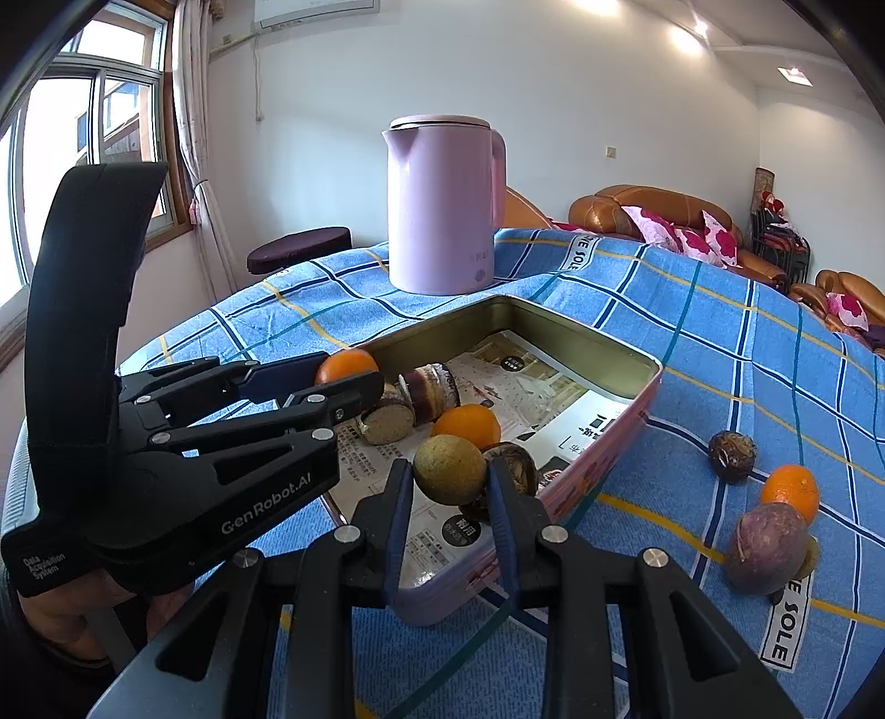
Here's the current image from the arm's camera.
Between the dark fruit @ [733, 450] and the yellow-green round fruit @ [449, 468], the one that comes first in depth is the yellow-green round fruit.
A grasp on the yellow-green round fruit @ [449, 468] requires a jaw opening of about 2.5 centimeters.
